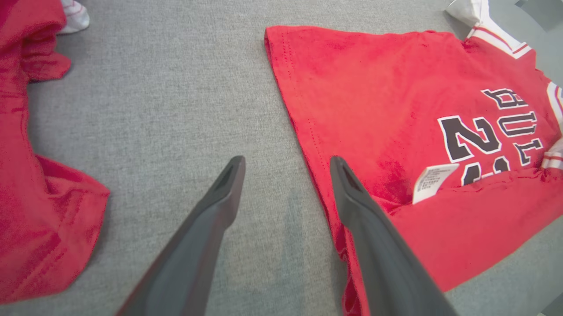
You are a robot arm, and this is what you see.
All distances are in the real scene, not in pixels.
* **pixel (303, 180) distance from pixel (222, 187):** 0.08 meters
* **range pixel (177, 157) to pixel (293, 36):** 0.14 meters
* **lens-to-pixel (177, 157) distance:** 0.14 meters
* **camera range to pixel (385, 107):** 0.19 meters
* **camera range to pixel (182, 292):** 0.05 meters
